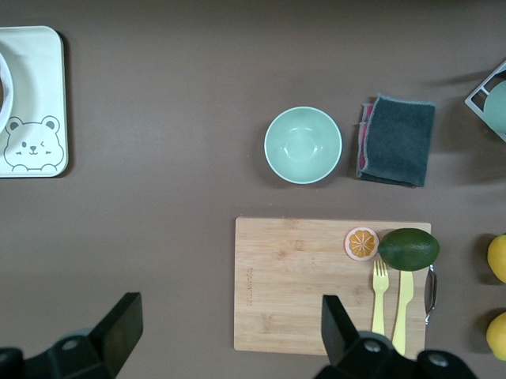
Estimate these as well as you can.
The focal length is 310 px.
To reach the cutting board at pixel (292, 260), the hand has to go right.
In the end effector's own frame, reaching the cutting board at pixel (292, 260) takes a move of 7.9 cm right, 10.2 cm down and 35.1 cm forward.
